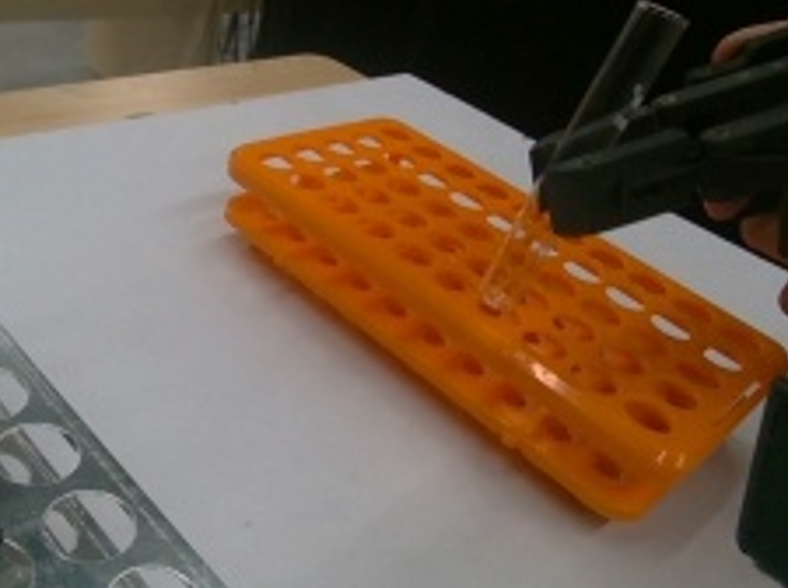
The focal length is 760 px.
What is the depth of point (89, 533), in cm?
15.8
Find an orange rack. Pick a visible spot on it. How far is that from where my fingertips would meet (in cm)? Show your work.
Where the fingertips would meet: at (354, 401), depth ~ 11.2 cm
Orange rack: at (611, 372), depth ~ 28.4 cm
Forward = object depth - fingertip depth = 28.4 - 11.2 = 17.2 cm
Right of the fingertips ~ 11.2 cm
Down from the fingertips ~ -0.8 cm
Total distance = sqrt(forward**2 + right**2 + down**2) = sqrt(17.2**2 + 11.2**2 + (-0.8)**2) = 20.5 cm
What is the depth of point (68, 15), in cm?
164.0
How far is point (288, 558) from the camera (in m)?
0.254
